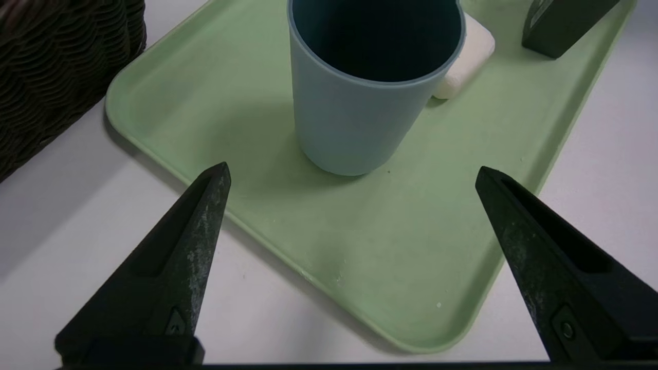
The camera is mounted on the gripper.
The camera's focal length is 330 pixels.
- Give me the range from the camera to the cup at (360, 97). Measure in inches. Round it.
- It's roughly 5 in from the lens.
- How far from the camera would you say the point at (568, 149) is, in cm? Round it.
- It's about 24 cm away.
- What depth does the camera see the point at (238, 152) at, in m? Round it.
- The depth is 0.22 m.
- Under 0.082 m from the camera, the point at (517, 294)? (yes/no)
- no
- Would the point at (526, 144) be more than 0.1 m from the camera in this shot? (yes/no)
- yes
